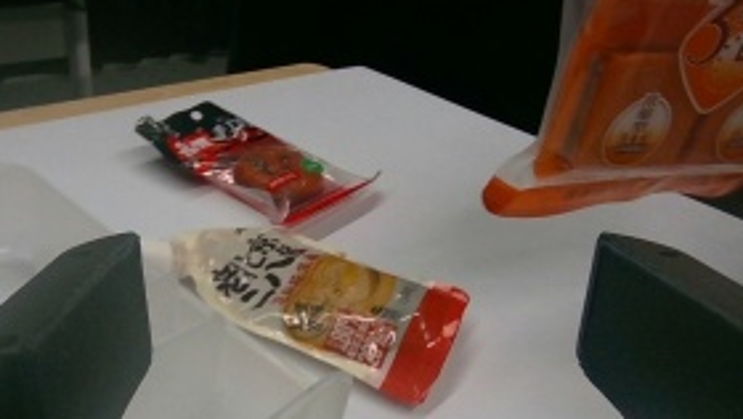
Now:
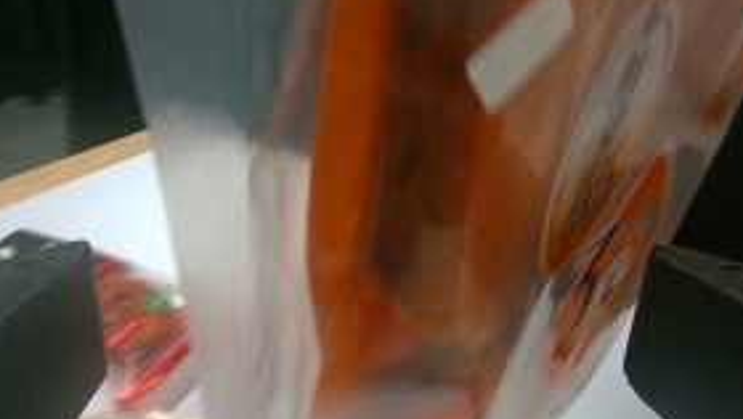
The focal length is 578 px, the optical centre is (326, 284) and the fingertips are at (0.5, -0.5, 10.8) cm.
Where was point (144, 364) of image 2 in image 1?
[297, 207]
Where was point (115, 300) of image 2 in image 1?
[277, 158]
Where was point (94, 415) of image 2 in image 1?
[254, 228]
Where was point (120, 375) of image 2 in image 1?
[277, 209]
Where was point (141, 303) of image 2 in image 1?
[299, 164]
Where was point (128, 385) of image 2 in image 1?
[283, 217]
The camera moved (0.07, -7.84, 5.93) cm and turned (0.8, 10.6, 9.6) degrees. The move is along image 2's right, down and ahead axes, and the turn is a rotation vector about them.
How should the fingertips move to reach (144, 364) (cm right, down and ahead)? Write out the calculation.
Match in image 1: (297, 207)
Lens distortion: small
Without the rotation = (297, 207) rotated by (-0.8, -10.6, -9.6) degrees = (176, 228)
Parallax in y = 228 - 364 = -136 px
Pixels from centre = 228 - 284 = -56 px
Depth = (focal length * move down - pixels from centre * move ahead) / parallax = (578 * (-7.84) - (-56) * 5.93) / (-136) = (-4531.52 - (-332.08)) / (-136) = -4199.44 / (-136) = 30.9 cm
Right of the camera = (x - centre x) * depth / focal length = (144 - 326) * 30.9 / 578 = -9.7 cm
Down from the camera = (y - centre y) * depth / focal length = (364 - 284) * 30.9 / 578 = 4.3 cm
From the fingertips = (right, down, depth) - fingertips = (-9.7, 4.3, 30.9) - (0.5, -0.5, 10.8) = (-10.2, 4.8, 20.1) cm
Would closing now pinch that exact spot? no
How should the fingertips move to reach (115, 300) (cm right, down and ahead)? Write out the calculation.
Match in image 1: (277, 158)
Lens distortion: small
Without the rotation = (277, 158) rotated by (-0.8, -10.6, -9.6) degrees = (146, 181)
Parallax in y = 181 - 300 = -119 px
Pixels from centre = 181 - 284 = -103 px
Depth = (focal length * move down - pixels from centre * move ahead) / parallax = (578 * (-7.84) - (-103) * 5.93) / (-119) = (-4531.52 - (-610.79)) / (-119) = -3920.73 / (-119) = 32.9 cm
Right of the camera = (x - centre x) * depth / focal length = (115 - 326) * 32.9 / 578 = -12.0 cm
Down from the camera = (y - centre y) * depth / focal length = (300 - 284) * 32.9 / 578 = 0.9 cm
From the fingertips = (right, down, depth) - fingertips = (-12.0, 0.9, 32.9) - (0.5, -0.5, 10.8) = (-12.5, 1.4, 22.1) cm
Would closing now pinch that exact spot? no
